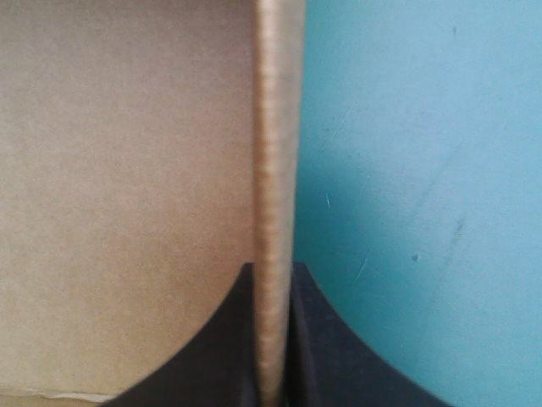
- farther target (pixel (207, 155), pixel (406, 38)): pixel (406, 38)
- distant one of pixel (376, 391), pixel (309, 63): pixel (309, 63)
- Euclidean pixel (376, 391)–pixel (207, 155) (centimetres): 12
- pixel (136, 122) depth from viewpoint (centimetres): 17
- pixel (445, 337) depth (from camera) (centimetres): 29
